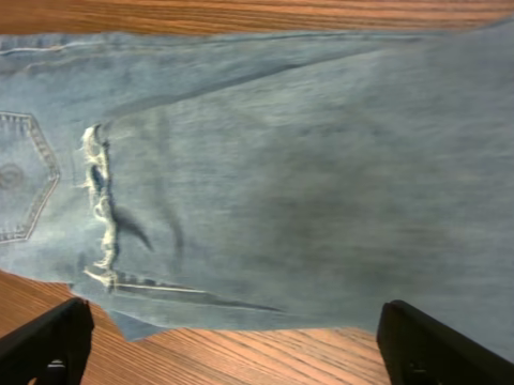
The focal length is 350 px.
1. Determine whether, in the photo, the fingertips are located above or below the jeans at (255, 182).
In the photo, the fingertips are below the jeans at (255, 182).
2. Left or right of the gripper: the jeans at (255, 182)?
I'm going with right.
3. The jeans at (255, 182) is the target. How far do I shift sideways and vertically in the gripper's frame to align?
You'd move 1.4 cm to the right and 2.7 cm down.
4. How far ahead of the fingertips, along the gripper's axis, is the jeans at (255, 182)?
Looks like 15.9 cm.
